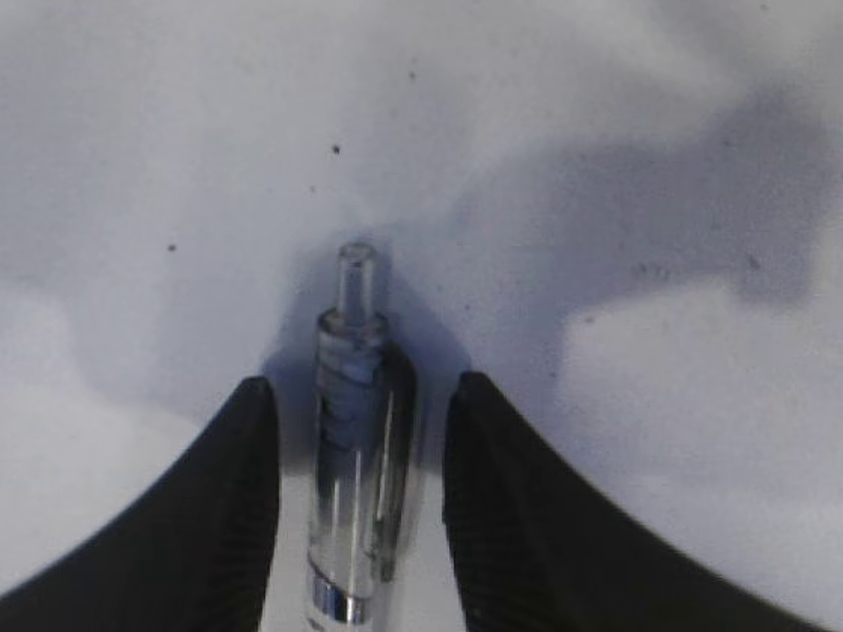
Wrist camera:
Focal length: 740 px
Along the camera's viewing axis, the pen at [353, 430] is 11.1 centimeters out.
